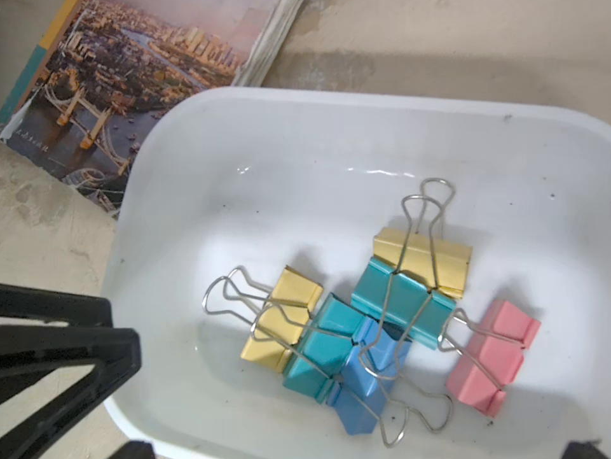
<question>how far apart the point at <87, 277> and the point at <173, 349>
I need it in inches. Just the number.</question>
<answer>3.7</answer>
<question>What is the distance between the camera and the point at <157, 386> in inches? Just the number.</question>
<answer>9.5</answer>
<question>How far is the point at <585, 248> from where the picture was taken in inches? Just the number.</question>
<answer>8.3</answer>
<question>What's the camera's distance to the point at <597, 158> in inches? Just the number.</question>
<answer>6.8</answer>
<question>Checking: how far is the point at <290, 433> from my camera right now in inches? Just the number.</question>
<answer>9.8</answer>
